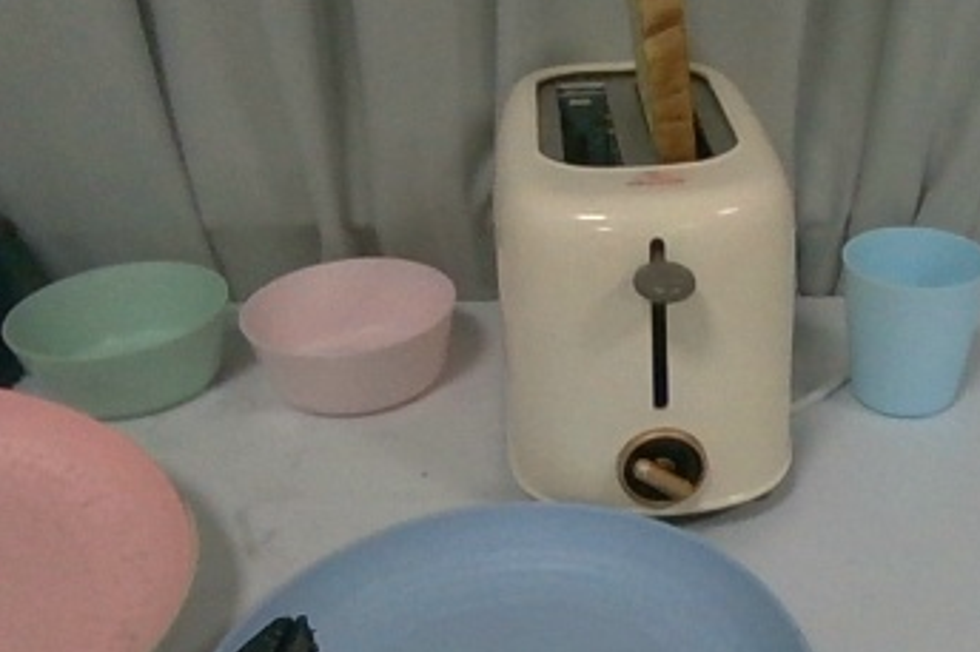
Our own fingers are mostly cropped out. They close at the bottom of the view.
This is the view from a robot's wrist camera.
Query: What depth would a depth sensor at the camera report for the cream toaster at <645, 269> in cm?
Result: approx. 45.5 cm
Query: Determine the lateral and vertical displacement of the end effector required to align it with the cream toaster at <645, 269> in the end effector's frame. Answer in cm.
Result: left by 0.6 cm, then down by 12.3 cm
